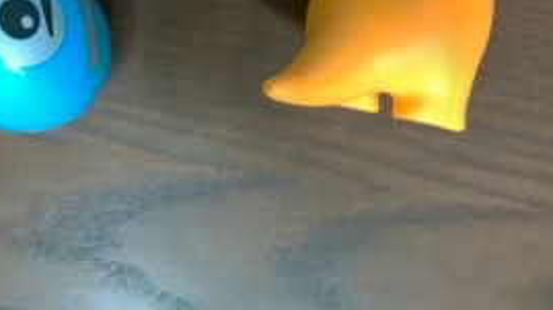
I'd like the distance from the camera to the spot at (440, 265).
281 millimetres
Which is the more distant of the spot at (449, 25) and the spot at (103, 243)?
the spot at (103, 243)
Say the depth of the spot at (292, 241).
275 millimetres
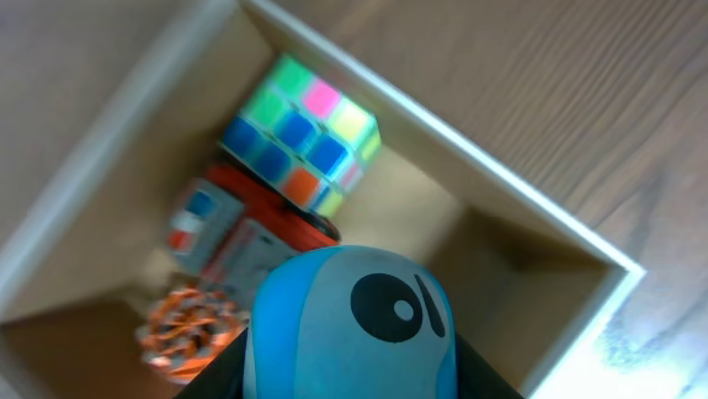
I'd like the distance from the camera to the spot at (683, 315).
217 millimetres
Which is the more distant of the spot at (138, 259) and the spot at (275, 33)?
the spot at (138, 259)
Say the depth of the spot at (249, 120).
194 millimetres
